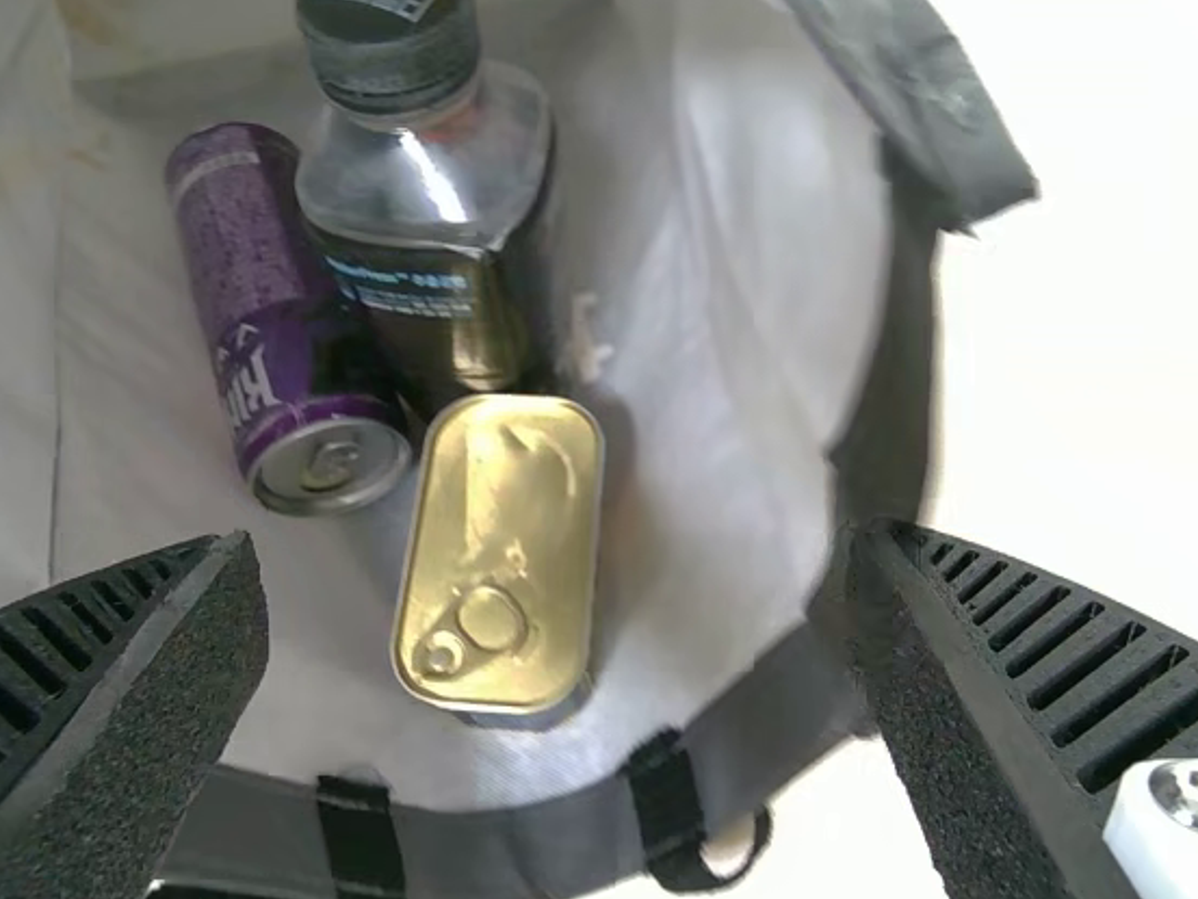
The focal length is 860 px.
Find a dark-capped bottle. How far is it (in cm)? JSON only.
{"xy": [434, 198], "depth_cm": 19.8}
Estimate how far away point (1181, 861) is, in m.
0.057
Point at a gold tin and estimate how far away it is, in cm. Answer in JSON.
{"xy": [505, 549], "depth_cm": 24.8}
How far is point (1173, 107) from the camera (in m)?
0.307
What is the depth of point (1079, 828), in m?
0.064
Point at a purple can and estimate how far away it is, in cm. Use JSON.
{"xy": [274, 304], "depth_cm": 27.7}
